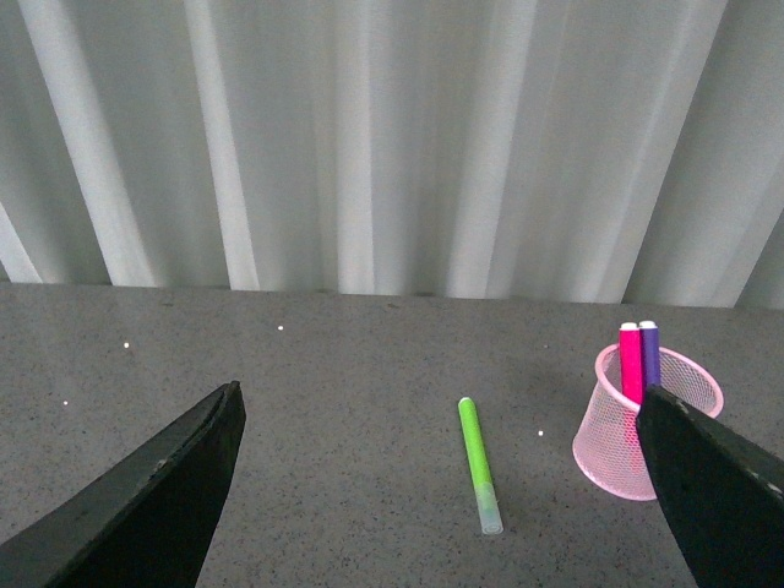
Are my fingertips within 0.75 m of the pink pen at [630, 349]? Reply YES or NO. YES.
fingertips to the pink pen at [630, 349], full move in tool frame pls Right 0.165 m, down 0.139 m and forward 0.212 m.
